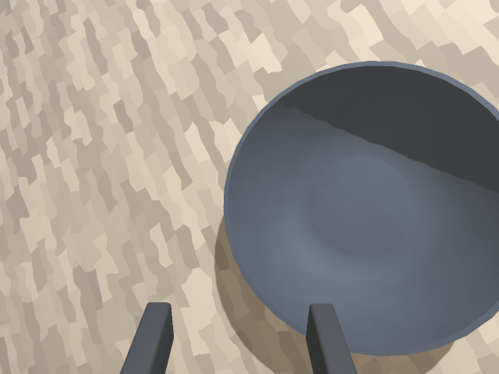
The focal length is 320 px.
1. Which of the surface at <458, 5> and the bowl at <371, 206> sits nearer to my fingertips?
the bowl at <371, 206>
2. Which of the surface at <40, 372> and the surface at <48, 3> sits nearer to my fingertips?
the surface at <40, 372>
